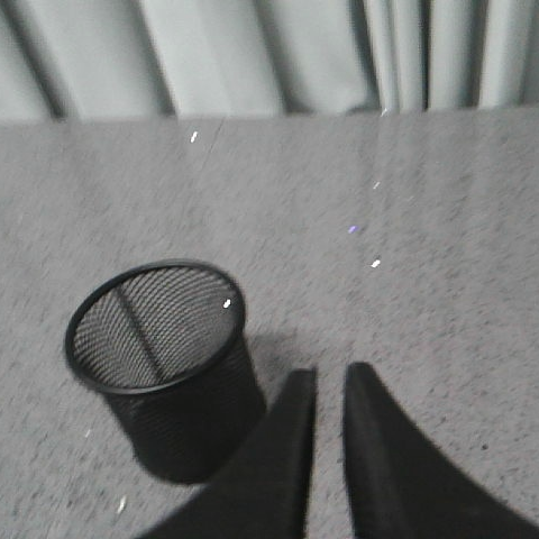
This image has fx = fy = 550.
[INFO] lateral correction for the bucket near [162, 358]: Left.
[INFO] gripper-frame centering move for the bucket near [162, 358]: 4 inches left; 4 inches down.
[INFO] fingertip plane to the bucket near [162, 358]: 8 inches.
